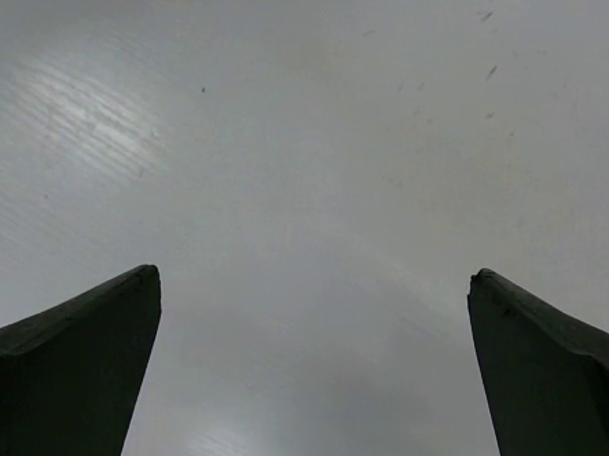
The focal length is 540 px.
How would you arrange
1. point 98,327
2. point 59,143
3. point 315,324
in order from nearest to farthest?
point 98,327
point 59,143
point 315,324

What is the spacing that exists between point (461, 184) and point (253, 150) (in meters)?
0.135

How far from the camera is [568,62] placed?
0.356 metres

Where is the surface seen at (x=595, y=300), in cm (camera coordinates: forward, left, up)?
(36.9, -20.5, -5.1)

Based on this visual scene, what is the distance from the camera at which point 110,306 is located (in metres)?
0.120

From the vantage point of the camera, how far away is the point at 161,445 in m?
0.322

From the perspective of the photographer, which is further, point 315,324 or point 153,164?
point 315,324

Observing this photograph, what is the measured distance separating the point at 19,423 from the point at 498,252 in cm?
31.7

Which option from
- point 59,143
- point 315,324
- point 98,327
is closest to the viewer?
point 98,327

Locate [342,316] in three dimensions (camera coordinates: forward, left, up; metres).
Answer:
(0.337, -0.024, -0.055)

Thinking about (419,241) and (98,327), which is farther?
(419,241)

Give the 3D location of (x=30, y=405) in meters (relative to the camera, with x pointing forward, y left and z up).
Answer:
(0.091, 0.045, -0.029)

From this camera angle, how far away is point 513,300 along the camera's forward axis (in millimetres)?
113

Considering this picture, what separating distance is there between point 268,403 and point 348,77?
0.672 feet

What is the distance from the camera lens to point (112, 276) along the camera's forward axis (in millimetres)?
312

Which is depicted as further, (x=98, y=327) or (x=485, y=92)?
(x=485, y=92)

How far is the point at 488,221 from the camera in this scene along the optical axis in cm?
35.1

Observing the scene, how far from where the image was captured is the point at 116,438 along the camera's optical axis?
12.5 cm

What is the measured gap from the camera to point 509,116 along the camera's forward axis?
35.0 cm

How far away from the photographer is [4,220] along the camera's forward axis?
0.300 meters

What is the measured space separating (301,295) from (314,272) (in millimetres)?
16

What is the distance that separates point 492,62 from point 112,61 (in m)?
0.236

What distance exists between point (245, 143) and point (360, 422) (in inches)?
7.39
